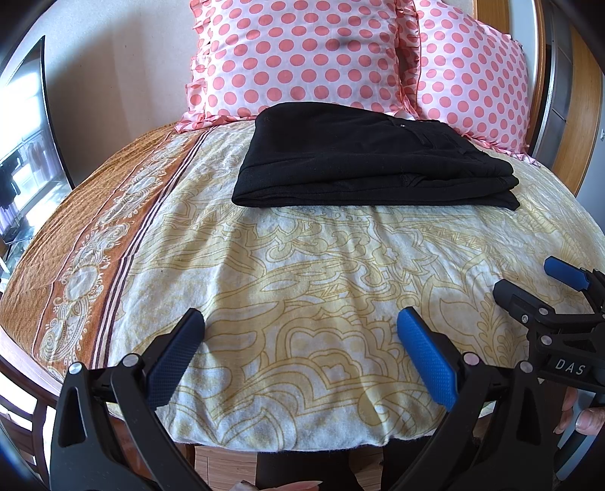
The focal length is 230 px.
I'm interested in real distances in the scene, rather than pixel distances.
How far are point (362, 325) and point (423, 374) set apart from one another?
0.143ft

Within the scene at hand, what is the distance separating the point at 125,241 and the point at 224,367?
147 mm

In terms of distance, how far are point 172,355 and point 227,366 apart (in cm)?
3.1

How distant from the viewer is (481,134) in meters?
0.38

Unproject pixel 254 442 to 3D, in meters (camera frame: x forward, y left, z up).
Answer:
(0.069, 0.020, -0.081)

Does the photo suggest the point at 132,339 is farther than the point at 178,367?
Yes

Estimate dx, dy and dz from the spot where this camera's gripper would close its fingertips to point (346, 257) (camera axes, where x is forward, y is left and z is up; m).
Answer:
(0.016, -0.028, 0.028)

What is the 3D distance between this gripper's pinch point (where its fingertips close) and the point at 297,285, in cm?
1.3

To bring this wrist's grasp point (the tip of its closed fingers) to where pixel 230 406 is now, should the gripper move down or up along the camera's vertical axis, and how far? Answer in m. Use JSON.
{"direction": "down", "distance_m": 0.035}

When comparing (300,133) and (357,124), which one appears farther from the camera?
(357,124)

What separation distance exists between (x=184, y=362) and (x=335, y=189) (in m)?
0.15

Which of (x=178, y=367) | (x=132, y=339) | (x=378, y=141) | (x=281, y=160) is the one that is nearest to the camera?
(x=178, y=367)

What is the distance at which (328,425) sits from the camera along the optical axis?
0.07 meters

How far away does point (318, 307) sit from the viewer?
0.394 feet

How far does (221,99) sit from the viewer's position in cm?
37.4

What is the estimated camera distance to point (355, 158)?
0.548ft

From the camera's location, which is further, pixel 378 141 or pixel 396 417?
pixel 378 141

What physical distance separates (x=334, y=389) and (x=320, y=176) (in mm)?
140

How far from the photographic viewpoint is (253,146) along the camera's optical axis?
20.0 centimetres

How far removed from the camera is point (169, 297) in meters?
0.12

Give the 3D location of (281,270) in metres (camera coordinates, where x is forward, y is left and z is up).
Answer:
(0.138, 0.012, -0.014)

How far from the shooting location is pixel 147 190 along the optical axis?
220mm

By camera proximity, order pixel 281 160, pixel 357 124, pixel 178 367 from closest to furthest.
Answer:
pixel 178 367 < pixel 281 160 < pixel 357 124

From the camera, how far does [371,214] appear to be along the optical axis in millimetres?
177

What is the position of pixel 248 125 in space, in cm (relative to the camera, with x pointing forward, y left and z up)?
(36.9, 9.7, 21.8)

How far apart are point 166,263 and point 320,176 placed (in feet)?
0.41

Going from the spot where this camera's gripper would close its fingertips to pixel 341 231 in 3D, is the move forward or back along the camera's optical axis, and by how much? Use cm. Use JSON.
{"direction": "forward", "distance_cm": 3.4}
